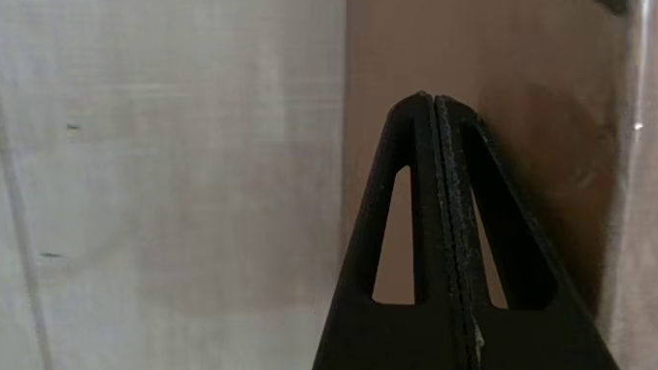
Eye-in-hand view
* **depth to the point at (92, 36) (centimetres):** 21.8
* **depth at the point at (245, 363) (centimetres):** 29.1
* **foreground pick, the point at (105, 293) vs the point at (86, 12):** point at (86, 12)
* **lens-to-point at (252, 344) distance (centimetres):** 28.8
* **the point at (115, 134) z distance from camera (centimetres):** 23.4
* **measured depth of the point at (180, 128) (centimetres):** 24.0
